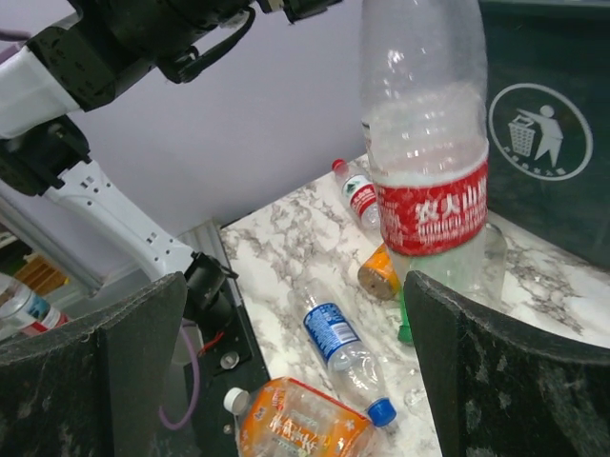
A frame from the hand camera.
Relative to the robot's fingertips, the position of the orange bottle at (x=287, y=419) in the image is lower.
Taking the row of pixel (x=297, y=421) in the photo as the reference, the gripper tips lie above it.
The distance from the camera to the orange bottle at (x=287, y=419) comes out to 43.0 centimeters.
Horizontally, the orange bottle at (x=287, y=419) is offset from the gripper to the left.
